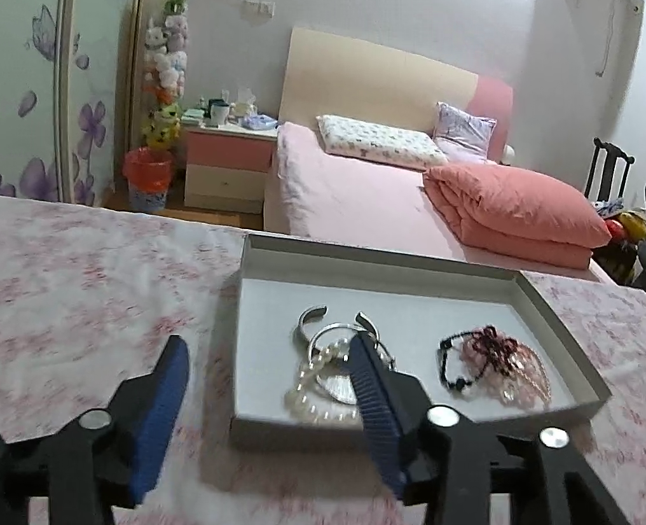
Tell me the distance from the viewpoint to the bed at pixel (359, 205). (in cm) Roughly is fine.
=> roughly 139 centimetres
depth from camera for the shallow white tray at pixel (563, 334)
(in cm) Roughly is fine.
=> roughly 35 centimetres
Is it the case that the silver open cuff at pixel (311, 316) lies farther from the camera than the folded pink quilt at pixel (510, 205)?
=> no
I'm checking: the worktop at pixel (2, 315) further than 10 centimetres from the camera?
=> yes
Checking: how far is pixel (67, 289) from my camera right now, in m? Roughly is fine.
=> roughly 0.28 metres
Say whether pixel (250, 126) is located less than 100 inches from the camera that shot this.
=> yes
